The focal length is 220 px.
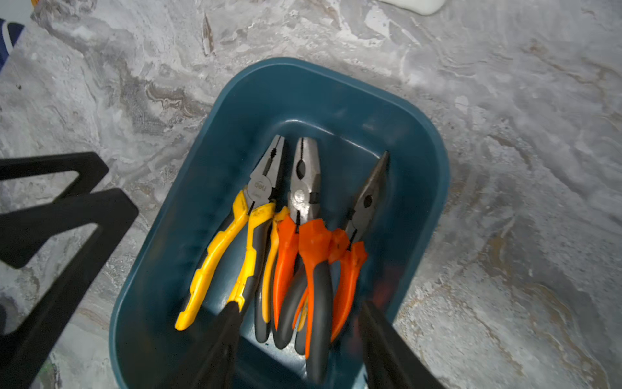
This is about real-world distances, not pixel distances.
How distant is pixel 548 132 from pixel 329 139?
0.588ft

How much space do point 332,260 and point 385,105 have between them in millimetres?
106

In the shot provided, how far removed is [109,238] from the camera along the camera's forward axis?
108mm

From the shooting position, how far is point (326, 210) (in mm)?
196

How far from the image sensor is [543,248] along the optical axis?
168 mm

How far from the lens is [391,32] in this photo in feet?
0.699

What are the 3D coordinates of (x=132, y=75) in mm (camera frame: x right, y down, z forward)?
(-201, -128, 260)

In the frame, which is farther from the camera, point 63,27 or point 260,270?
point 63,27

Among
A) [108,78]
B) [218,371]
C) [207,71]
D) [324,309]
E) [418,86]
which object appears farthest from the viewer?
[108,78]

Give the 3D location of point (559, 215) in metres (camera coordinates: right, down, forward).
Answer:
(0.201, 0.018, 0.169)

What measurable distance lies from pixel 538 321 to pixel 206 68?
36.6 centimetres

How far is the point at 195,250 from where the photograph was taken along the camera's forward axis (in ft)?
0.640

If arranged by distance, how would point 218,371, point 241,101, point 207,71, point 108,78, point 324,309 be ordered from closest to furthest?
point 218,371, point 324,309, point 241,101, point 207,71, point 108,78

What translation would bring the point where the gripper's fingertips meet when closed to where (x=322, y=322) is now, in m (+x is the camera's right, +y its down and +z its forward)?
(0.013, 0.029, 0.046)

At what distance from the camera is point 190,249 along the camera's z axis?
0.621 feet

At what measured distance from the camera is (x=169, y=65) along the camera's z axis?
0.829ft

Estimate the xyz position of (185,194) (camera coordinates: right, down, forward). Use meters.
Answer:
(-0.087, 0.002, 0.163)

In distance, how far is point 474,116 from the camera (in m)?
0.190

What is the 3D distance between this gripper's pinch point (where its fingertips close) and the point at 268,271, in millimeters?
85

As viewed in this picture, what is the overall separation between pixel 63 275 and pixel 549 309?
11.86 inches

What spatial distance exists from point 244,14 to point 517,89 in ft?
0.911

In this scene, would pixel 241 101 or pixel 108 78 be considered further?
pixel 108 78

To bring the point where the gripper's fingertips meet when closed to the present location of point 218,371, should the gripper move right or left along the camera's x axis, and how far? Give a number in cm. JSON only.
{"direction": "left", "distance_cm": 3.0}

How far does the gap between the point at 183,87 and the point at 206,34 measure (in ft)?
0.208

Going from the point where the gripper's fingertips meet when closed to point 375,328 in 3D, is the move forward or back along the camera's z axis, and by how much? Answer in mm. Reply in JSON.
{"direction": "back", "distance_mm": 20}

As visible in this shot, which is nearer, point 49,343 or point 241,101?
point 49,343

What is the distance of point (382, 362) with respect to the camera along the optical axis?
7.0 cm
